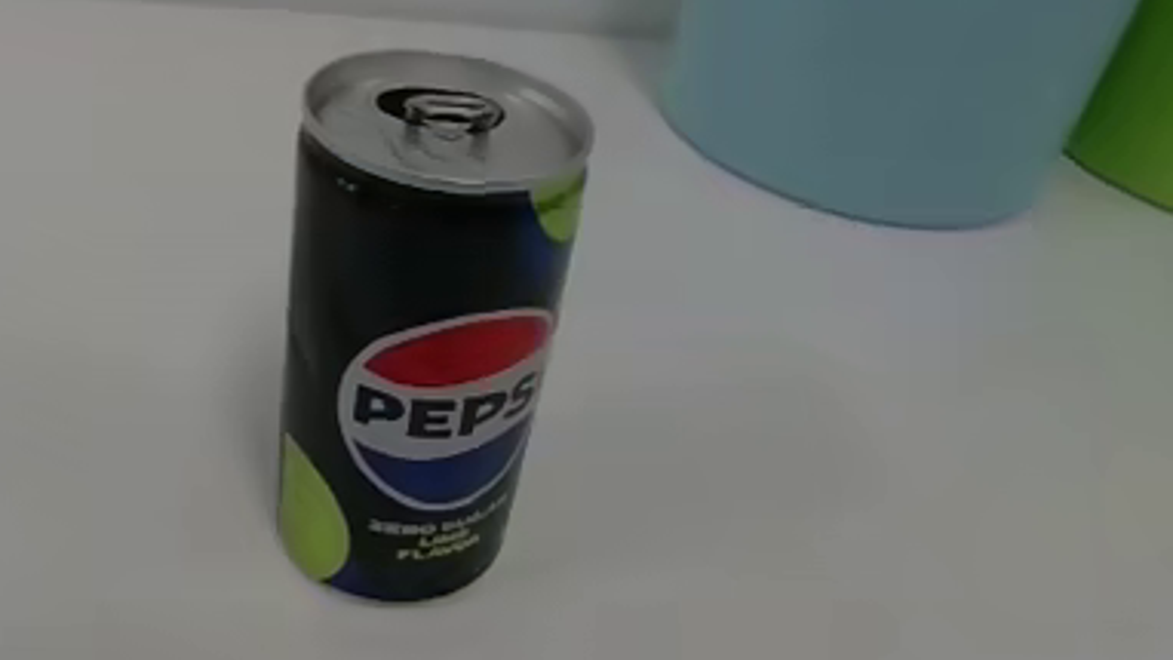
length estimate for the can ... 11.1 cm
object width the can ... 4.9 cm
